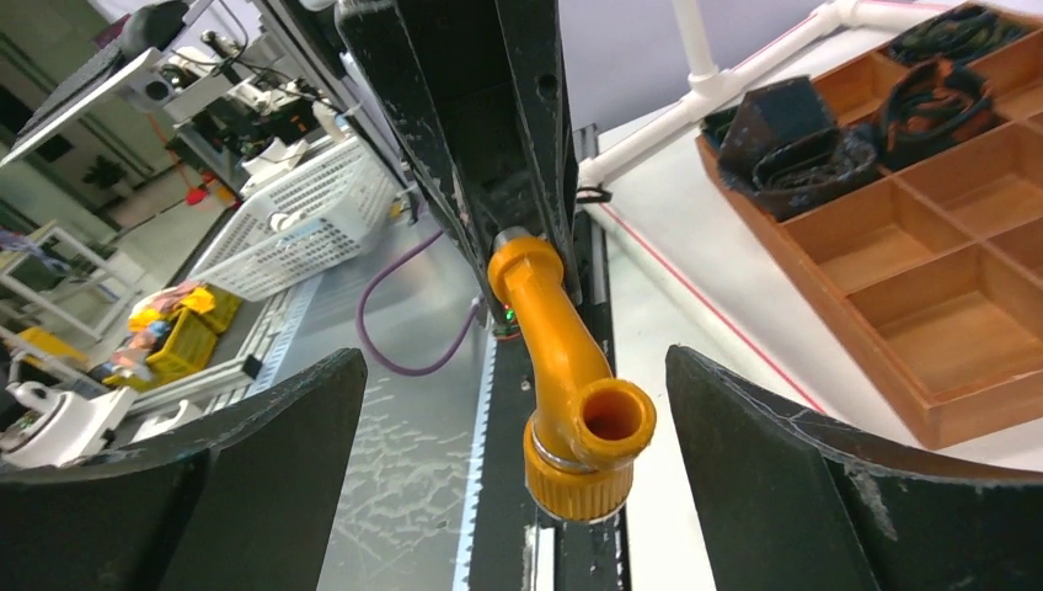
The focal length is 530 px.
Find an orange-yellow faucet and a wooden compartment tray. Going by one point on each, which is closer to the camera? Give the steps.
Orange-yellow faucet: pixel (592, 421), depth ≈ 12.9 cm
Wooden compartment tray: pixel (907, 245), depth ≈ 39.0 cm
Comparison: 12.9 < 39.0
Closer to the camera: orange-yellow faucet
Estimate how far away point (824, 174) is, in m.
0.430
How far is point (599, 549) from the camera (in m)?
0.350
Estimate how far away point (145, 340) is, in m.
2.702
